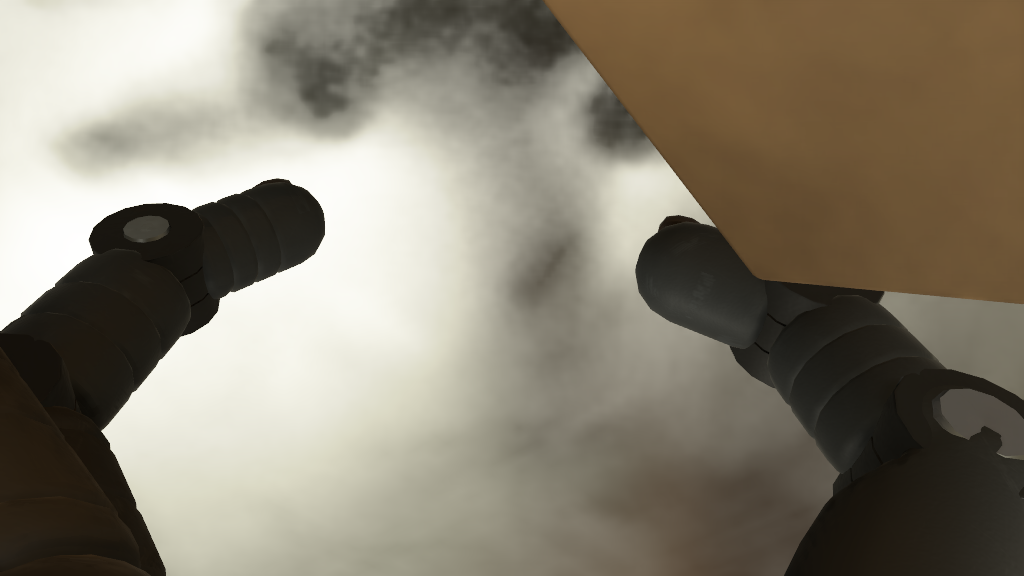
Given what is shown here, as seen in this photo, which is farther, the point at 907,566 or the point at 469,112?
the point at 469,112

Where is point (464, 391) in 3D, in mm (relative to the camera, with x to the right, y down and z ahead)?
(-13, 29, 191)

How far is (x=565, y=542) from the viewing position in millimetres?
240

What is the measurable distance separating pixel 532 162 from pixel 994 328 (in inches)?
5.18

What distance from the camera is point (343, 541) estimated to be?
0.24 meters

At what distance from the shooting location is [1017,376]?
192mm

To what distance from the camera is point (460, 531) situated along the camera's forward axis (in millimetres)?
234

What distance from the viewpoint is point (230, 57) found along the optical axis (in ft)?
0.43

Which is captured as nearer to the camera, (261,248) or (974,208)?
(974,208)

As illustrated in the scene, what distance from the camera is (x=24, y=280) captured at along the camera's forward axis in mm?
163

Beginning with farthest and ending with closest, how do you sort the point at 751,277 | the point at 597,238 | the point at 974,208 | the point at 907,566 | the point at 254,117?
the point at 597,238, the point at 254,117, the point at 751,277, the point at 907,566, the point at 974,208

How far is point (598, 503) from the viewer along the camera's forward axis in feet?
0.74

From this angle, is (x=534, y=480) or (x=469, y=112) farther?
(x=534, y=480)

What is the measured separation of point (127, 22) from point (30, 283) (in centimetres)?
7.5

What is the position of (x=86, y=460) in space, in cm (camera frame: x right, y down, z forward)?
(-4.7, 1.9, 7.6)

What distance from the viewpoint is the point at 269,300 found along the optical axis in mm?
169

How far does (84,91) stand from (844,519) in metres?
0.15

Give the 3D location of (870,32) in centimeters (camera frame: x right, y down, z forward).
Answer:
(2.1, -1.5, 4.0)

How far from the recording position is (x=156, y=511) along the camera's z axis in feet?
0.73

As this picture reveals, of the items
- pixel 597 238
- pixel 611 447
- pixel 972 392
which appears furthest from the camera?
pixel 611 447

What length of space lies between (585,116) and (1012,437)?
3.54 inches

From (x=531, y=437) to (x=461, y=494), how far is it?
35 mm

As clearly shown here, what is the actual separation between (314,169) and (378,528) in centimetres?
13.6
